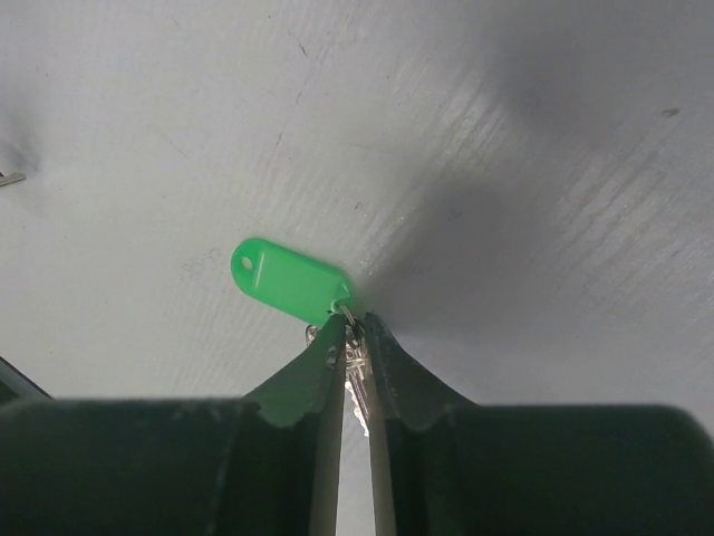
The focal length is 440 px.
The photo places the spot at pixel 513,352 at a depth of 14.0 cm.
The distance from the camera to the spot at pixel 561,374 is 13.7 cm.
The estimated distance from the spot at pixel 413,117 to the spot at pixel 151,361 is 16.1 cm.
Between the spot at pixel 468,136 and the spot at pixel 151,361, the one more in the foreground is the spot at pixel 468,136.
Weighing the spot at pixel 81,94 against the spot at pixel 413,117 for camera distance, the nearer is the spot at pixel 413,117.
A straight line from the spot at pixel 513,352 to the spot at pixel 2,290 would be 24.9 cm long.
